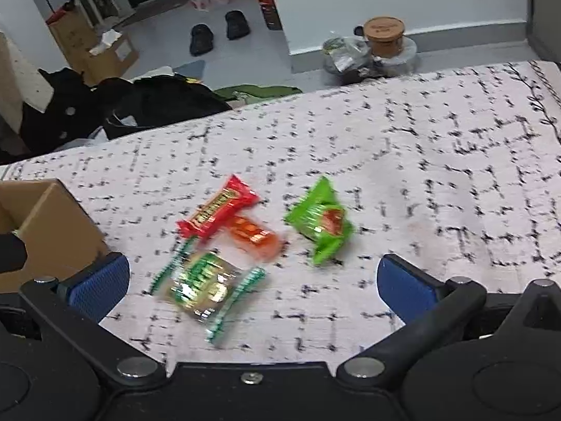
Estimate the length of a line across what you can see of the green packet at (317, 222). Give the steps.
Actual span ≈ 3.6 cm
Edges: (301, 233), (341, 207)
Span in pixels = sqrt((341 - 301)^2 + (233 - 207)^2) = 48 px
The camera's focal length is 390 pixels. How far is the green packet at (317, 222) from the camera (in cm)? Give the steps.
Depth = focal length * actual span / span in pixels = 390 * 3.6 / 48 = 29.2 cm
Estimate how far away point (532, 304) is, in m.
0.07
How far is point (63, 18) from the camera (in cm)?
176.2
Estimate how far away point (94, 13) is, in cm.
284.5
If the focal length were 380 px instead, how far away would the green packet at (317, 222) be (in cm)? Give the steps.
Depth = focal length * actual span / span in pixels = 380 * 3.6 / 48 = 28.5 cm
